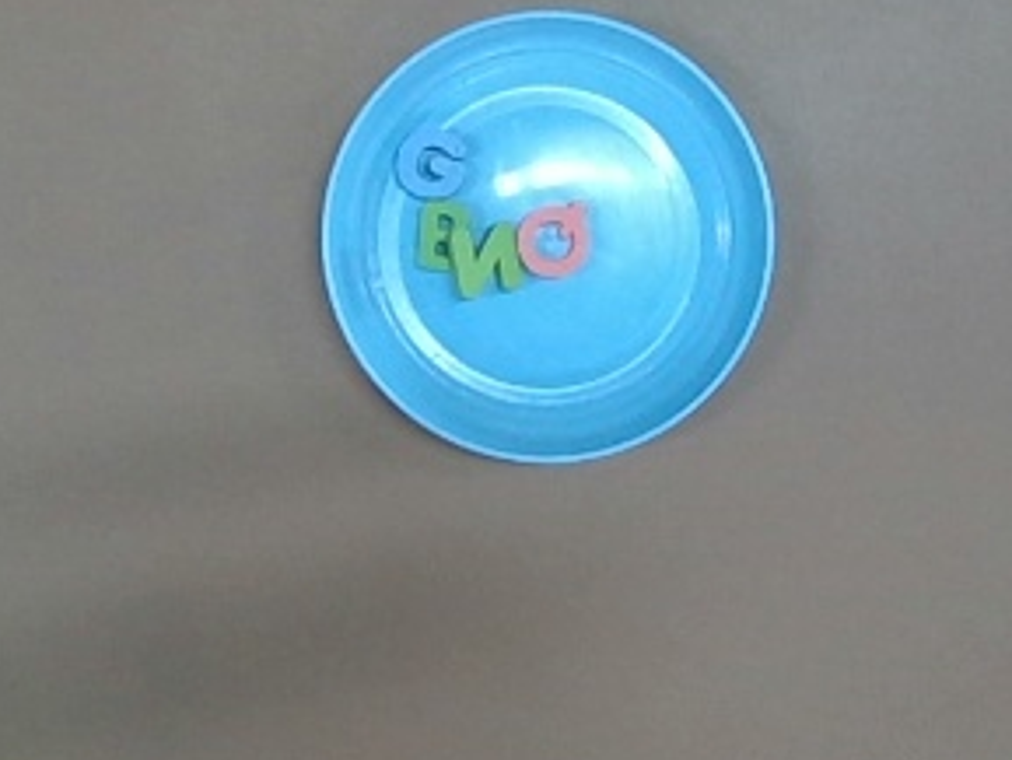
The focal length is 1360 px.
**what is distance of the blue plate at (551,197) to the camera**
24.1 inches

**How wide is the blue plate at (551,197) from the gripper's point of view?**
7.8 inches

